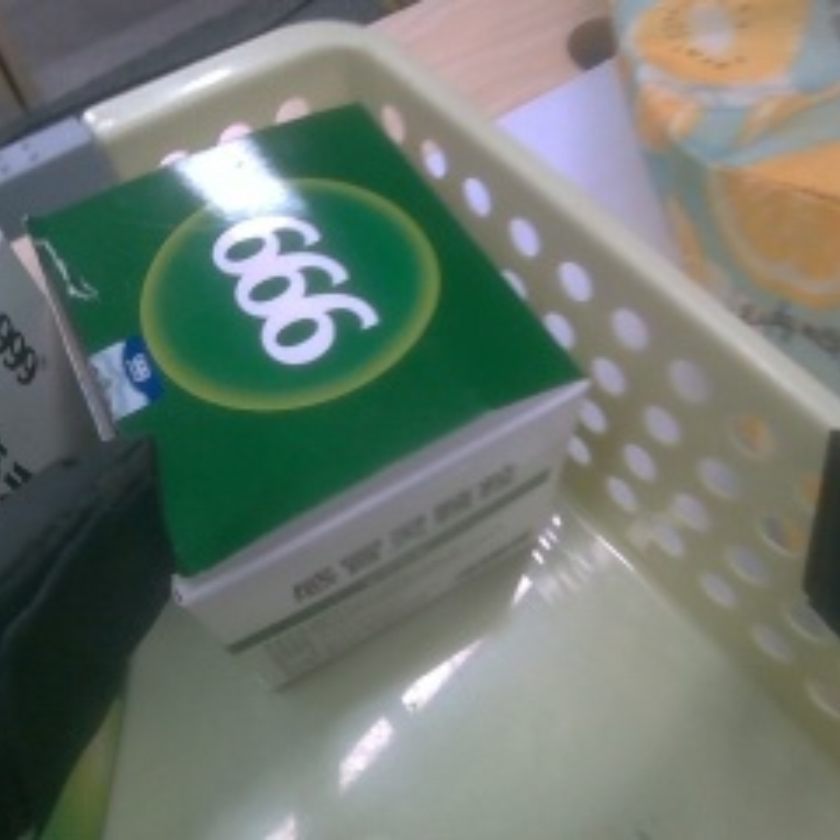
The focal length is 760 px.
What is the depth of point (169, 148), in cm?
16.0
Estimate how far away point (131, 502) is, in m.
0.083
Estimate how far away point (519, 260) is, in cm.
16.2
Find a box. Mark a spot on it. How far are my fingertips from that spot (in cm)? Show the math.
Where the fingertips would meet: at (478, 470), depth ~ 11.4 cm
Box: at (313, 341), depth ~ 13.2 cm
Ahead = object depth - fingertip depth = 13.2 - 11.4 = 1.8 cm
Right of the fingertips ~ -2.7 cm
Down from the fingertips ~ -2.1 cm
Total distance = sqrt(ahead**2 + right**2 + down**2) = sqrt(1.8**2 + (-2.7)**2 + (-2.1)**2) = 3.9 cm
